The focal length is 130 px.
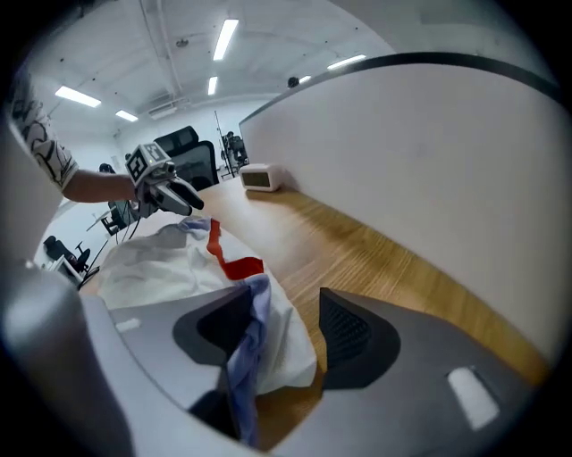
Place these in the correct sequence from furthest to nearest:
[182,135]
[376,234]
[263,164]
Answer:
1. [182,135]
2. [263,164]
3. [376,234]

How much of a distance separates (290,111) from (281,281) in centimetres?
33.6

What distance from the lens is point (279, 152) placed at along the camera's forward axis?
1.215ft

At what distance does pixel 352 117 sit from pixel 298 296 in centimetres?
25.5

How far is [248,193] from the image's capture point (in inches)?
16.92

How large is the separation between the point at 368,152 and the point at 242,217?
0.920 ft

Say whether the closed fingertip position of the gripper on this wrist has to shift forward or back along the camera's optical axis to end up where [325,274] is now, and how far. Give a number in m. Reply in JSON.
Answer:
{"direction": "forward", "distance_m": 0.058}

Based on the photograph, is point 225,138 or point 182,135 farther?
point 225,138

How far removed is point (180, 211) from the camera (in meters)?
0.242

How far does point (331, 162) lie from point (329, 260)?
0.175 metres

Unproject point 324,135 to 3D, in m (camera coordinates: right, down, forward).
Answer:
(0.070, -0.157, 0.215)

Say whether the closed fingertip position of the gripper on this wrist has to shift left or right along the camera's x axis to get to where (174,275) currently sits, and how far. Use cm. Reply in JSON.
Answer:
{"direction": "left", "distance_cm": 14.4}

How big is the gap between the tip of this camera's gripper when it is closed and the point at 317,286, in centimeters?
6.9

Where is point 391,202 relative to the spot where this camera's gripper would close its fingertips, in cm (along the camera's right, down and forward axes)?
(16.0, -8.2, 6.1)

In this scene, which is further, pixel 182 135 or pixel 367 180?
pixel 182 135

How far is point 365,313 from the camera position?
54 millimetres

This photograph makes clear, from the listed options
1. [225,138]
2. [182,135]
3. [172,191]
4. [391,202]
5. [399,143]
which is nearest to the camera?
[399,143]

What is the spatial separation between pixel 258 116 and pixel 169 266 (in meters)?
0.467

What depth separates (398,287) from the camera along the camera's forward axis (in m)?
0.126

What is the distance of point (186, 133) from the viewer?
75.0 cm

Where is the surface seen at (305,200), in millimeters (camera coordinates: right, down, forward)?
(48, -54, 333)

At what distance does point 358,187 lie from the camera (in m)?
0.209

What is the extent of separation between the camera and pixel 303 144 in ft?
0.898

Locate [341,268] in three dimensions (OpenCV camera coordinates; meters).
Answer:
(0.074, 0.061, 0.167)

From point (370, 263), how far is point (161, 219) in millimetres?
610

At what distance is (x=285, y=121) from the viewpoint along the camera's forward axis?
284 millimetres

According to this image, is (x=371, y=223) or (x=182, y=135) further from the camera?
(x=182, y=135)
